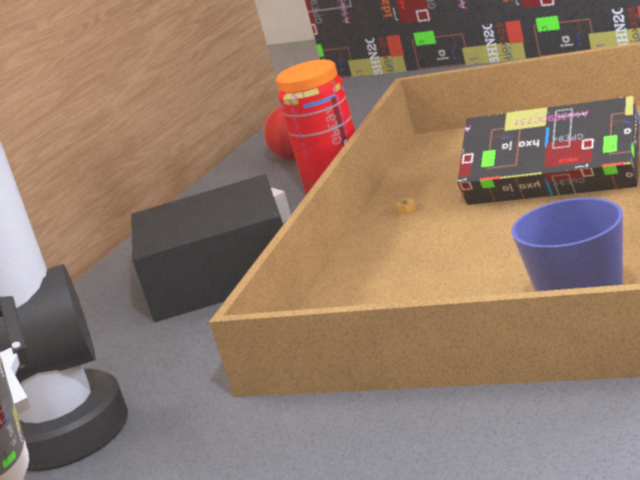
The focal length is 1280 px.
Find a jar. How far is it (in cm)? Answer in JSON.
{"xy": [314, 116], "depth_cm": 142.2}
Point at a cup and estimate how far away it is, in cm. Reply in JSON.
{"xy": [575, 258], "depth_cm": 101.0}
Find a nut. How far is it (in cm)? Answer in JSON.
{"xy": [405, 206], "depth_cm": 136.6}
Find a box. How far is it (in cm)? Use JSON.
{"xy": [550, 151], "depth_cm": 130.5}
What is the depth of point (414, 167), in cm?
149.2
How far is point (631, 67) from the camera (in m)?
1.473
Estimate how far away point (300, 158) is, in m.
1.456
